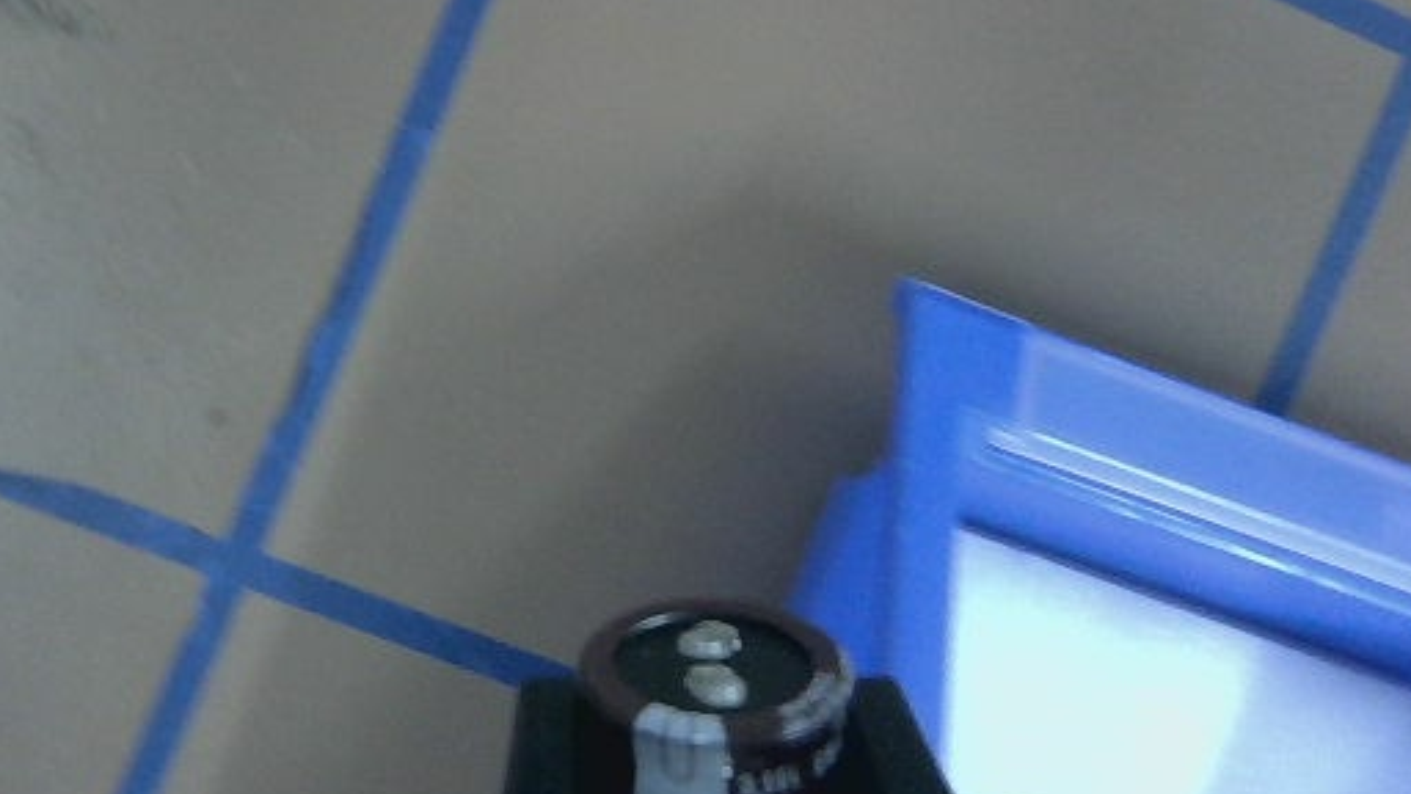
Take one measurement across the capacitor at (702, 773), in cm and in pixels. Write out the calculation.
Real size ≈ 2.6 cm
Endpoints: (580, 773), (836, 773)
Size in pixels = 836 - 580 = 256 px
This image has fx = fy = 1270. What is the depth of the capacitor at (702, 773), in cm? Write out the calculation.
Depth = focal length · real size / size in pixels = 1270 · 2.6 / 256 = 12.9 cm
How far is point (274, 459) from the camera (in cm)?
32.2
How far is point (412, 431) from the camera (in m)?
0.324
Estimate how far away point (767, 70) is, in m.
0.325
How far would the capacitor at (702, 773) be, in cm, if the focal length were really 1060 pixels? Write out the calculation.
Depth = focal length · real size / size in pixels = 1060 · 2.6 / 256 = 10.8 cm
